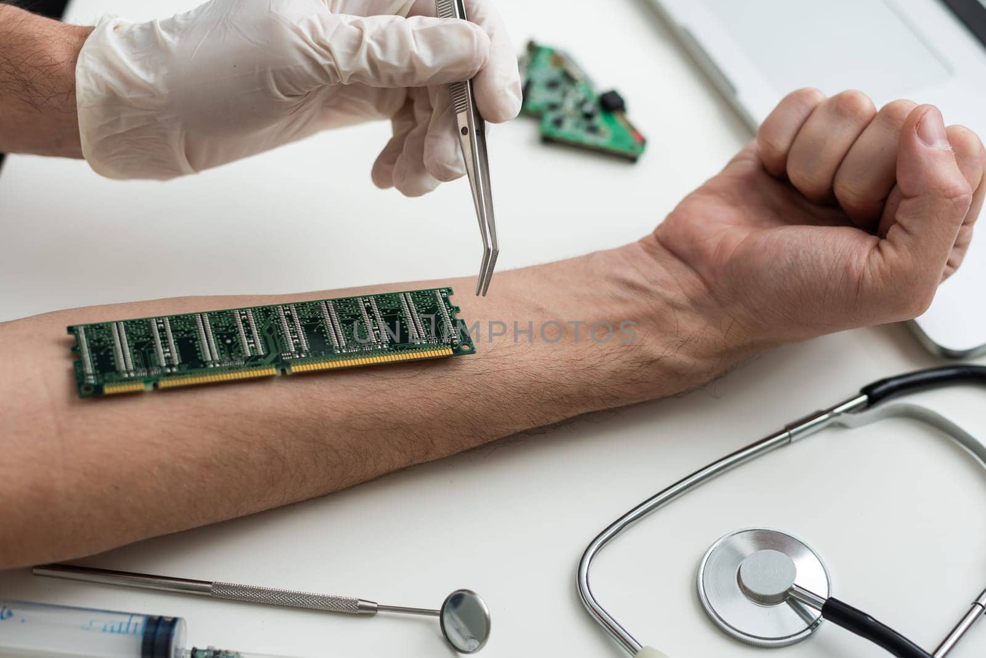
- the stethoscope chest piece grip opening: 4.3 cm.
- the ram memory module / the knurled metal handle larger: The ram memory module.
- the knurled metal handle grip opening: 0.5 cm.
